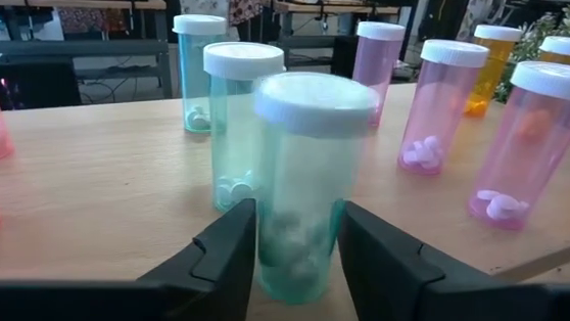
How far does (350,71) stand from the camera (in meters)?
3.166

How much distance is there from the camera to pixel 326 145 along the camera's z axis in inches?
3.05

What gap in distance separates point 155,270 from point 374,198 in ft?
0.348

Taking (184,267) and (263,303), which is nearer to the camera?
(184,267)

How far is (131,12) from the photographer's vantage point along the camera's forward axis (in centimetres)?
248.3

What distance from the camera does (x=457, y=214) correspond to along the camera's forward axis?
0.142 meters

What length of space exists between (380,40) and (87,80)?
2821mm

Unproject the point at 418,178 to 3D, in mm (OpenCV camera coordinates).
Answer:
(65, 9, 164)

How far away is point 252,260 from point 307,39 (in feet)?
10.553

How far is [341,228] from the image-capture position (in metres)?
0.102

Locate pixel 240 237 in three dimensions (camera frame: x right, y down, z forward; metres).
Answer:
(-0.010, 0.018, 0.076)

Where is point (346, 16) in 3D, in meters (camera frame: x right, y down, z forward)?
(0.618, -1.441, 3.331)

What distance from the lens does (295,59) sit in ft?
11.032

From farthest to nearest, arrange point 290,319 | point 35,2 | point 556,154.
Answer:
1. point 35,2
2. point 556,154
3. point 290,319

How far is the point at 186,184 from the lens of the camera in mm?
146

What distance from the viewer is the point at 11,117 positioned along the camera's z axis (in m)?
0.187

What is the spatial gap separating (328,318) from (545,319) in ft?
0.210

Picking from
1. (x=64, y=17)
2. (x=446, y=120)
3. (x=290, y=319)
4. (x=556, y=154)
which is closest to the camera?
(x=290, y=319)

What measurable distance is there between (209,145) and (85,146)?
6.4 cm

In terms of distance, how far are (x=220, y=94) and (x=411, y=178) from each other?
0.104 m

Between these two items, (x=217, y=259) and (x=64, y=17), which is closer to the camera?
(x=217, y=259)

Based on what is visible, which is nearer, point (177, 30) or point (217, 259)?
point (217, 259)

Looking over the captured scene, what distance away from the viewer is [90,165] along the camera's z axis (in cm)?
15.2
